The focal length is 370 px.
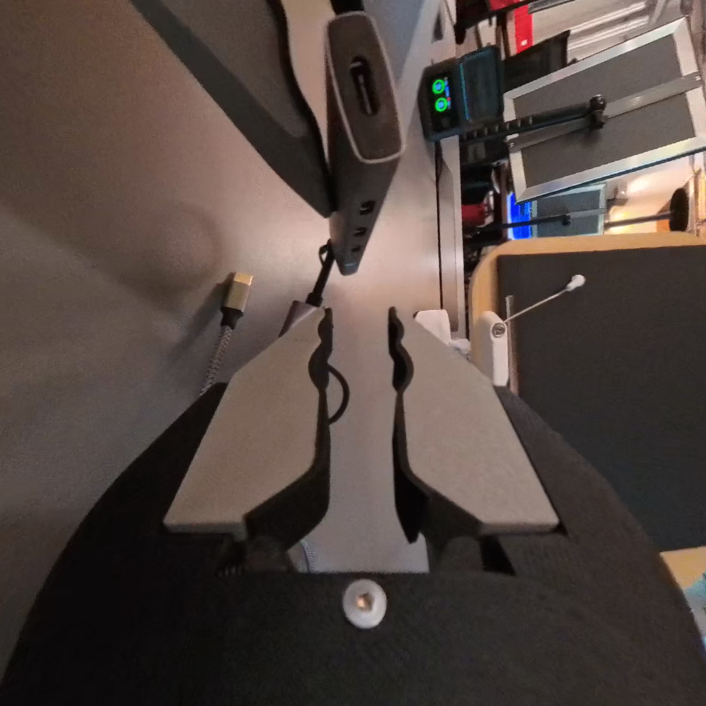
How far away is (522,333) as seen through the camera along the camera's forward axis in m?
0.32

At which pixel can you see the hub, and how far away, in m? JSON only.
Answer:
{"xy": [358, 141], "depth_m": 0.065}

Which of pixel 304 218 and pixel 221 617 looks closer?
pixel 221 617

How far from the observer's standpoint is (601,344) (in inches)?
13.01

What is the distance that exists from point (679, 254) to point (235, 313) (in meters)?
0.39

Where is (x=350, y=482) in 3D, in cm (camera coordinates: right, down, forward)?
(-0.2, 9.1, 26.8)

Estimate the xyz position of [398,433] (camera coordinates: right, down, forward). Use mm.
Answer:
(10, 17, 82)

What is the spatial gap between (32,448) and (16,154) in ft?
0.26

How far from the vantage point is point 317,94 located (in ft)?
0.78

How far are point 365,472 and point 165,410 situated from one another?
182 mm

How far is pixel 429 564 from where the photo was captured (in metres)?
0.42

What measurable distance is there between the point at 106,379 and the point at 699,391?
469 millimetres

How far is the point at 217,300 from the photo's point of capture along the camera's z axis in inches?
6.47

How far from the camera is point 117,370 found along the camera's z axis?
0.413 ft

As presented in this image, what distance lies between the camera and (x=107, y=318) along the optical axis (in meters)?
0.12

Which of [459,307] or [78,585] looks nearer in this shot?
[78,585]

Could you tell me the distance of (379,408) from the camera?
317 millimetres
